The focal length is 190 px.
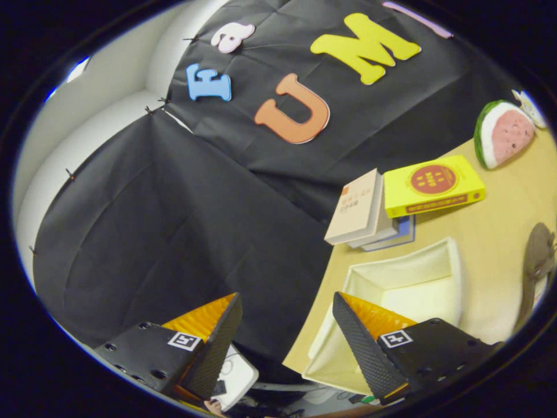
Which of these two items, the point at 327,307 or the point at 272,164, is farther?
the point at 272,164

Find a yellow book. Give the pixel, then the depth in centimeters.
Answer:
(431,186), 34.9 centimeters

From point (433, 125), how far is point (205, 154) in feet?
3.95

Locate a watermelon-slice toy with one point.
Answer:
(504, 133)

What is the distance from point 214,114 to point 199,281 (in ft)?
3.56

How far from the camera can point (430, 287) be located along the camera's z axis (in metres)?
0.25

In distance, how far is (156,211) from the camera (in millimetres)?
877

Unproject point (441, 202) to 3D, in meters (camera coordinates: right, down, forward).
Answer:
(0.383, -0.021, 0.314)

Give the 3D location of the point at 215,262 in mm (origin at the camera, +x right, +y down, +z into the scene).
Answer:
(-326, 309, 886)

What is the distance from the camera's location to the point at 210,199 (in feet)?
3.22

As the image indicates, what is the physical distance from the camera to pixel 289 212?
1038 millimetres

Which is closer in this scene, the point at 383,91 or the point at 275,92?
the point at 383,91

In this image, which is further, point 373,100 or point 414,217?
point 373,100

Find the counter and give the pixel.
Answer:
[495,232]

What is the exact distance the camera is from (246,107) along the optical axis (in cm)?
82.9

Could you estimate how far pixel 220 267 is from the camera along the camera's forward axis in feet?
2.90

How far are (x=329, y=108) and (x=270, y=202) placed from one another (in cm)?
63.8

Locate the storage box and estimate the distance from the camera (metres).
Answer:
(408,290), 0.289 metres

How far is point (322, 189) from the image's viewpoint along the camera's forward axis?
3.218ft

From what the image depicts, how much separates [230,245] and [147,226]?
0.49 meters

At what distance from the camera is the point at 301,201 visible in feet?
3.50
